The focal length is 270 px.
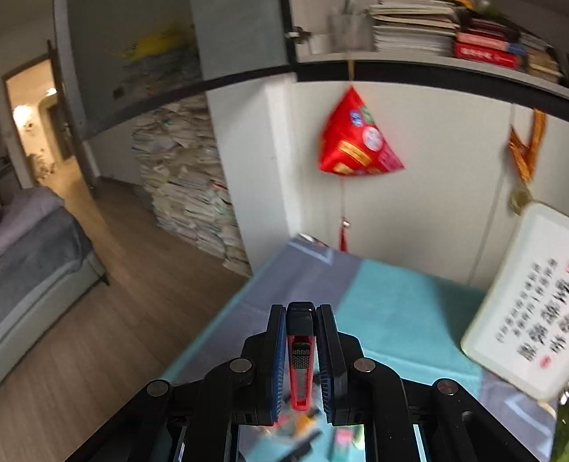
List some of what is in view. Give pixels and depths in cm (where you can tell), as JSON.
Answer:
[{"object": "tablecloth", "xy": [391, 307], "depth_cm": 40.9}, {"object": "bed", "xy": [14, 259]}, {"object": "calligraphy board", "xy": [551, 299]}, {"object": "red utility knife", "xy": [301, 365], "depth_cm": 11.5}]

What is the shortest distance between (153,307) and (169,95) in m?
1.061

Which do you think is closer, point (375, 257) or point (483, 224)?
point (483, 224)

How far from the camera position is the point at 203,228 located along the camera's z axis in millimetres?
1337

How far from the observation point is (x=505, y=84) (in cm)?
33.6

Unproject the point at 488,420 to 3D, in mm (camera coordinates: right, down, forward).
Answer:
(52, 49, 43)

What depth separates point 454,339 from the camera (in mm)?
333

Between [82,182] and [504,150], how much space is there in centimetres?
449.1

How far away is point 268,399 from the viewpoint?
0.065 meters

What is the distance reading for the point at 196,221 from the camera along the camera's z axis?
135.0cm

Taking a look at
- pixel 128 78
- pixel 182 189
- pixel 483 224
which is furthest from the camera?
pixel 182 189

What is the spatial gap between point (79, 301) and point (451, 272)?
1797mm

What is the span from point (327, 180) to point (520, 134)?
19.53 inches

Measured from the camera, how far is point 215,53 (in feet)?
1.501

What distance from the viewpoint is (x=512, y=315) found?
253 millimetres

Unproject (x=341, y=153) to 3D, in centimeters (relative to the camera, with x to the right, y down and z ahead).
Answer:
(10.5, -14.4, 48.5)

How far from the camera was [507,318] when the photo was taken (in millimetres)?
258

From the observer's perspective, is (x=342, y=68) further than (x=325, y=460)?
Yes
